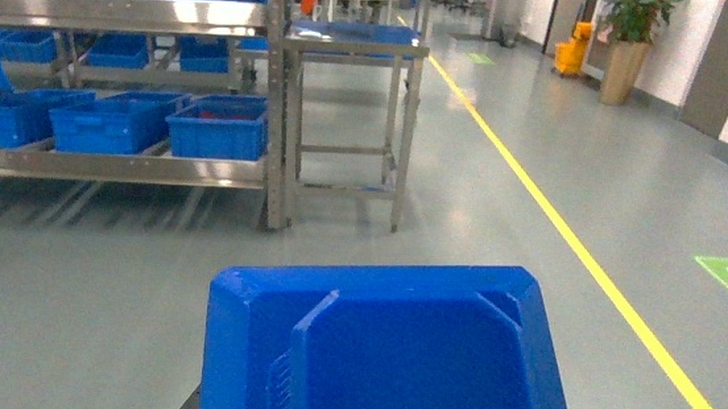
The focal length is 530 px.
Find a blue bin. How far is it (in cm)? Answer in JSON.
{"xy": [222, 127], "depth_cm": 196.9}
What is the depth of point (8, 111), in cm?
202.5
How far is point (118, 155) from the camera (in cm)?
201.8
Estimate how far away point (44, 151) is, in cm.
206.9
